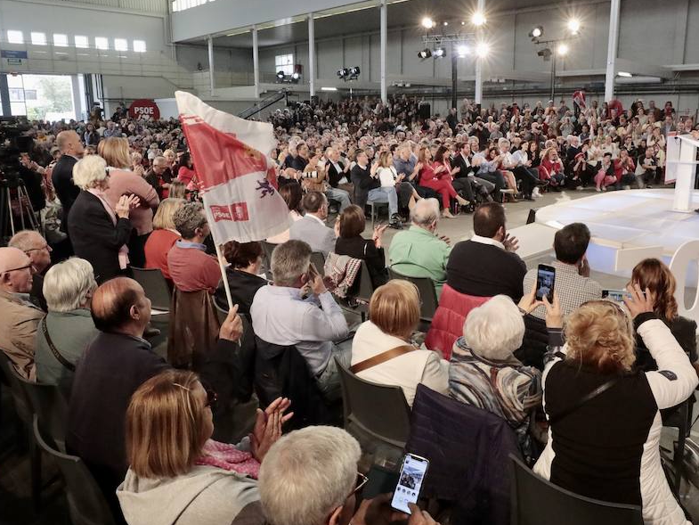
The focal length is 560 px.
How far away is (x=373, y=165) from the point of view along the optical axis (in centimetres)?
939

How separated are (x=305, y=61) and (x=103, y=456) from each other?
33.4m

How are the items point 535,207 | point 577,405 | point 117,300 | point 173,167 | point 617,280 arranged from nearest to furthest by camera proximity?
1. point 577,405
2. point 117,300
3. point 617,280
4. point 173,167
5. point 535,207

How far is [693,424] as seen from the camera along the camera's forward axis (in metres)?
3.12

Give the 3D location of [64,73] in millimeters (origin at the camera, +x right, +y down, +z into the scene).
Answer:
(-14511, -9707, 28651)

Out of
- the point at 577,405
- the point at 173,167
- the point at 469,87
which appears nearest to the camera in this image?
the point at 577,405

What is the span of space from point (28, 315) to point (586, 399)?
2.50 m

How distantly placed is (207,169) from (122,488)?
5.61ft

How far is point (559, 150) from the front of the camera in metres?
13.1

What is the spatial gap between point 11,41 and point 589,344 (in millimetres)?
33515

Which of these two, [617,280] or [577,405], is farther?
[617,280]

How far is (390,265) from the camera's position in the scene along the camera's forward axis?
4396 millimetres

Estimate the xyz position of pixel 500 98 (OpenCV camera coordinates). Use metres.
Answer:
(6.66, -7.22, 23.79)

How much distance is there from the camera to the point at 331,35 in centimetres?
2986

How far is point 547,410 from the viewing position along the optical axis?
1.83 metres

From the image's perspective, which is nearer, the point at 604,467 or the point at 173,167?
the point at 604,467

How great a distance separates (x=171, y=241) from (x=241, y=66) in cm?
3438

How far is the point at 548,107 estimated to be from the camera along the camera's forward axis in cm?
1736

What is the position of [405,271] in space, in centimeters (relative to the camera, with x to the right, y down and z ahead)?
(43, 6, 418)

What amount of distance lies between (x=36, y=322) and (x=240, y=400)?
109 centimetres

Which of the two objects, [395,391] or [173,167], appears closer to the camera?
[395,391]

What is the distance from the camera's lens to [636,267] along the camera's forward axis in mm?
2547

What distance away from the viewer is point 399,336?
2.38 metres
